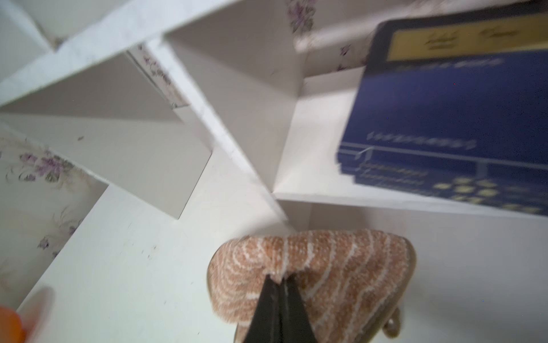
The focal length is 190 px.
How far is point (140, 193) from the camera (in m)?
0.301
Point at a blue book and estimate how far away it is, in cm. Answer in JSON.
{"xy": [451, 120], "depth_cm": 10.8}
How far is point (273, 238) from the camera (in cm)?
9.2
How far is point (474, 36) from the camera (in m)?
0.131
